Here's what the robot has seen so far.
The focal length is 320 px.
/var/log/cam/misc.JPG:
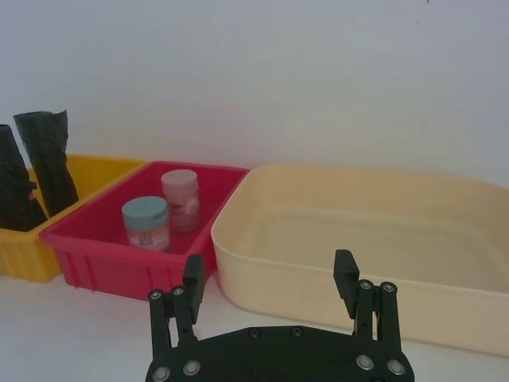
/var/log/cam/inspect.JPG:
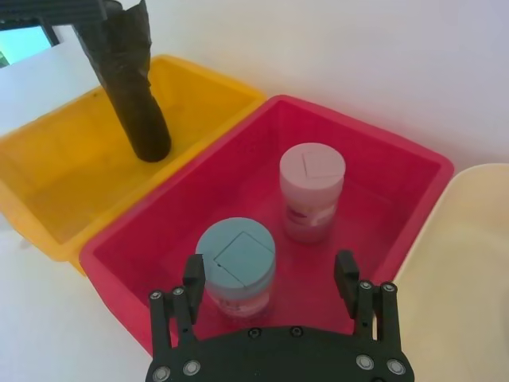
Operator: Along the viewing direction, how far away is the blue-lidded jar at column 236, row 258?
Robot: about 190 mm
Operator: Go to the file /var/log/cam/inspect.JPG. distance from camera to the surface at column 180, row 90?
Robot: about 402 mm
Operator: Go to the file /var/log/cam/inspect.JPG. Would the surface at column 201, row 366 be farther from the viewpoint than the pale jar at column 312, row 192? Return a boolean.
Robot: false
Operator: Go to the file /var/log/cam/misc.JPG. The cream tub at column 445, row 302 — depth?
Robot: about 253 mm
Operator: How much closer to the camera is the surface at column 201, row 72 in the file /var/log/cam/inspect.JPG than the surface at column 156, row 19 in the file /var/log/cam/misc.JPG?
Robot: 123 mm
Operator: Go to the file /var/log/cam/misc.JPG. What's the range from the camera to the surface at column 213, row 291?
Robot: about 351 mm
